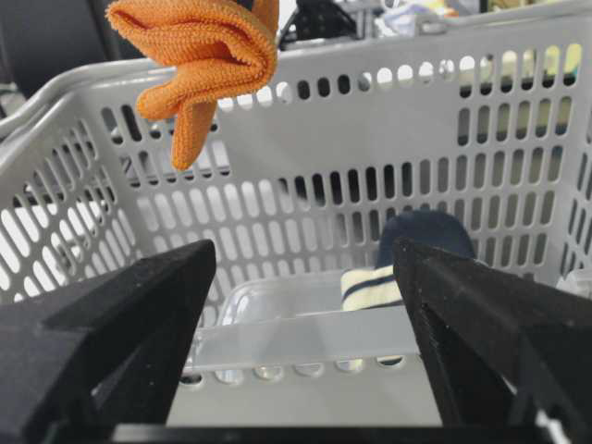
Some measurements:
Operator: If you measured straight from the spot at pixel x=197, y=200 to the spot at pixel x=480, y=246 with a ruler, what would you get, in m?
Robot: 0.225 m
Operator: Range to the cloth at x=200, y=55, in m? Answer "None" if you can't see it.
Robot: 0.279 m
Operator: Any idea how far the spot at pixel x=392, y=76 is from the spot at pixel x=195, y=311, in m?
Robot: 0.309 m
